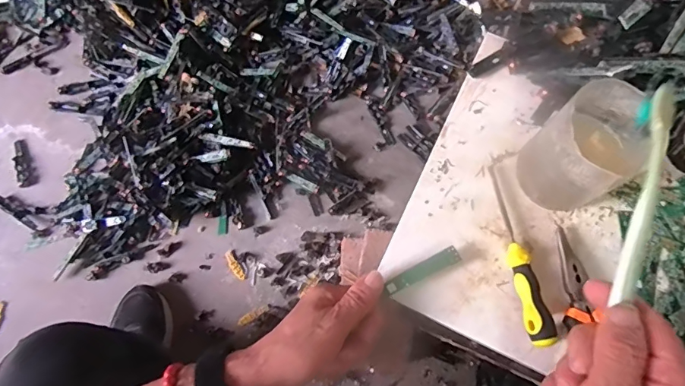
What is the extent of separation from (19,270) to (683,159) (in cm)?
97.7

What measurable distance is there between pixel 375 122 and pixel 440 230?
1.757ft

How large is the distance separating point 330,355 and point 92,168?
2.268 ft

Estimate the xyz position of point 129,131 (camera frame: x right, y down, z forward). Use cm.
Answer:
(-39.7, -11.4, 83.6)

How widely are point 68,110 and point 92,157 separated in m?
0.131

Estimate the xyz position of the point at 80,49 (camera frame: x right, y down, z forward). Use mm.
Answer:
(-543, -299, 930)

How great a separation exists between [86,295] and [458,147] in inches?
27.68

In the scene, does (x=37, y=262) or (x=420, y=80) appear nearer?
(x=37, y=262)

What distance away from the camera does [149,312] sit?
0.722 meters

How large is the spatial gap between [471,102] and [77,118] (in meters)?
0.778

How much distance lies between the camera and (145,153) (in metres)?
0.793

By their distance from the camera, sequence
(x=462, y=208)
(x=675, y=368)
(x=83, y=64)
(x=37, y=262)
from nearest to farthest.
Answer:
(x=675, y=368) < (x=462, y=208) < (x=37, y=262) < (x=83, y=64)

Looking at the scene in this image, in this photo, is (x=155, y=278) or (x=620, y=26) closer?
(x=620, y=26)

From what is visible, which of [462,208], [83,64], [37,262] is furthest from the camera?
[83,64]

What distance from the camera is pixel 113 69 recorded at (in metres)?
0.884

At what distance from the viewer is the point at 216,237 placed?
32.52 inches

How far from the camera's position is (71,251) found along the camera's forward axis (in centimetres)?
78.9

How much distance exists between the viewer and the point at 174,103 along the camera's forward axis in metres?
0.844

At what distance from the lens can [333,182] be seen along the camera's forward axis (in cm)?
84.1

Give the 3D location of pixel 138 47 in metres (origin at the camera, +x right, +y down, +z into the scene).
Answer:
(-0.395, -0.282, 0.868)

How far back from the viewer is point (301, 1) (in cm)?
91.4

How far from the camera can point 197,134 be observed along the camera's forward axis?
821 millimetres
